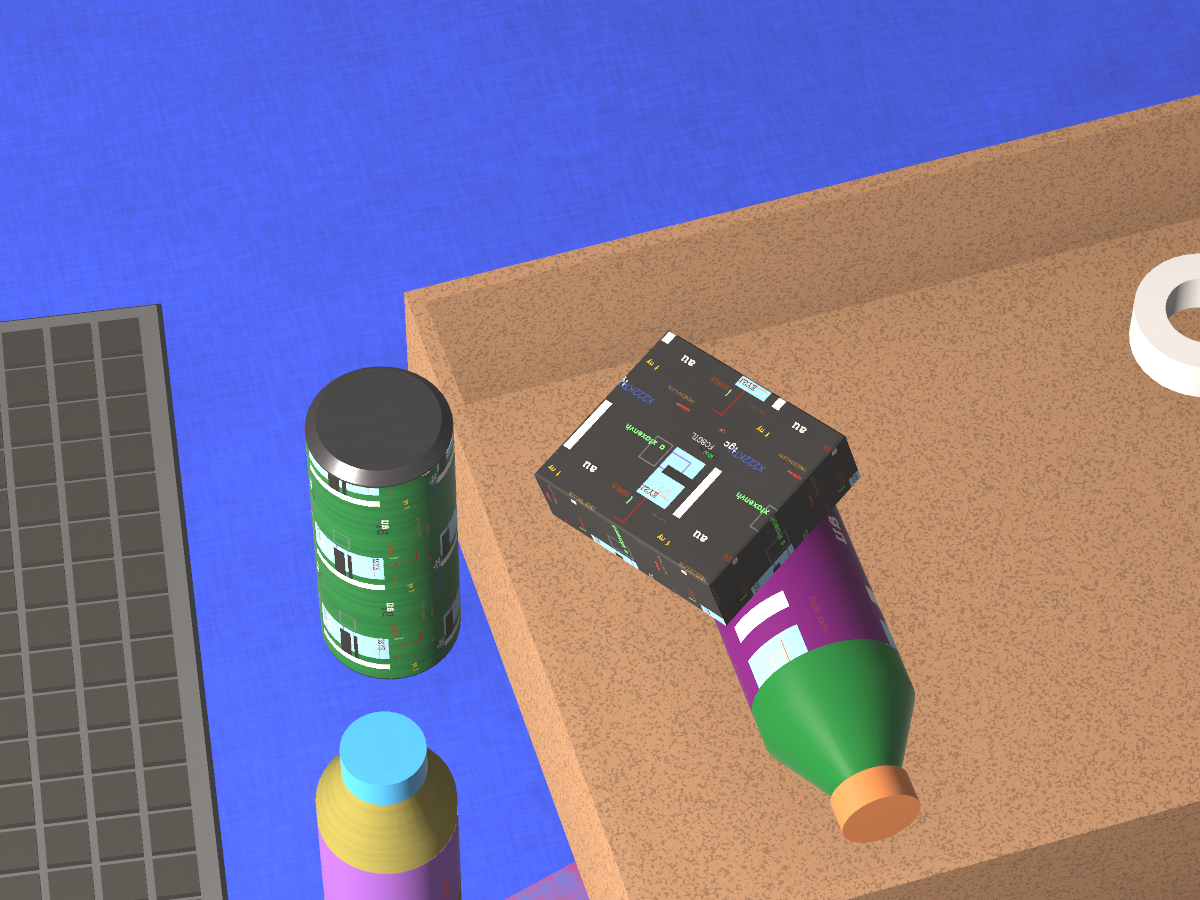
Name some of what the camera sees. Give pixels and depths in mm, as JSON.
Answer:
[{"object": "bottle", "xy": [388, 816], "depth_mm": 1544}]

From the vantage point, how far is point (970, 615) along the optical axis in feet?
5.563

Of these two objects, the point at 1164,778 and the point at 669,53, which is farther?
the point at 669,53

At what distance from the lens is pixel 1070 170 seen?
1.755 metres

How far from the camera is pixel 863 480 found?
173.2 centimetres

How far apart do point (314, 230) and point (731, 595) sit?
289 millimetres

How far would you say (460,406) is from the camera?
166.3cm

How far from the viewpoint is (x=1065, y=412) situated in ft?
5.746

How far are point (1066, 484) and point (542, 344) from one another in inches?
8.28

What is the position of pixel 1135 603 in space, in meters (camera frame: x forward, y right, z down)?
(1.699, 0.204, 0.058)

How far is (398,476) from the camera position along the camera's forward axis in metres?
1.577

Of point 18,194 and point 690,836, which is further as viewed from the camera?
point 18,194

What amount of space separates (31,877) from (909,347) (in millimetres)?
412

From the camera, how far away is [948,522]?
5.645 feet

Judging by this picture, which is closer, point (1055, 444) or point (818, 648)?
point (818, 648)

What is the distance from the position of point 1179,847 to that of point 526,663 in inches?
9.65

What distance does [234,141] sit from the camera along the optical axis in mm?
1837

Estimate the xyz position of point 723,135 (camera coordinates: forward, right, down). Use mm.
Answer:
(1840, 51, -130)
